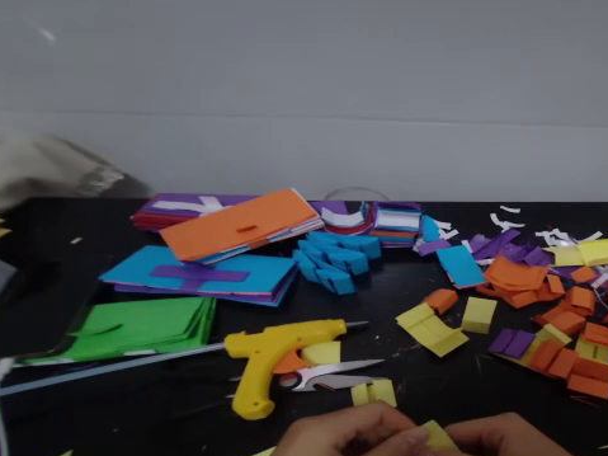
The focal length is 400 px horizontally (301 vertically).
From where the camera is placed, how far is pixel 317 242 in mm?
471

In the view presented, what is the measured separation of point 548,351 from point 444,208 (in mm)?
288

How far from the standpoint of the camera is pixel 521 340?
32.8 centimetres

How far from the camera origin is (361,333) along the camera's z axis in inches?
15.69

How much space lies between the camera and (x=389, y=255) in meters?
0.50

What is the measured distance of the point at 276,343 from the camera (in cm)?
37.4

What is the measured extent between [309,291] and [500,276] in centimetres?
21.8

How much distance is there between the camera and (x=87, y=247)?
70.5 cm

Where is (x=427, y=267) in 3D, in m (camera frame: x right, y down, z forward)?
(0.139, 0.057, 0.466)

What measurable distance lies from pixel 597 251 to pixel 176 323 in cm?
44.5

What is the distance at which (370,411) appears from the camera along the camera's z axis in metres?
0.26

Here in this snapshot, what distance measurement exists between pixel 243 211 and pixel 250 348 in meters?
0.22

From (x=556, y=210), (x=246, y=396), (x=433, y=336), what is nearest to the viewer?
(x=246, y=396)

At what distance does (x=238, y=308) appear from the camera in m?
0.47

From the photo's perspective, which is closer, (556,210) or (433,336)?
(433,336)

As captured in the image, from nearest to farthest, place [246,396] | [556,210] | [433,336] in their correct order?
1. [246,396]
2. [433,336]
3. [556,210]

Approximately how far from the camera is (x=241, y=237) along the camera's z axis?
0.49 meters

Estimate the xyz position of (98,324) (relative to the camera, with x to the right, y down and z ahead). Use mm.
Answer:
(-179, 123, 451)

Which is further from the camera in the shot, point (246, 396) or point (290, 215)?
point (290, 215)

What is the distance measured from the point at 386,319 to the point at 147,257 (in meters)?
0.26

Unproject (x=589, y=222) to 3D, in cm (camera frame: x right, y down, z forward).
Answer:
(36.9, -2.2, 46.7)

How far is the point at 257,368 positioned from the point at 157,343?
10.5cm
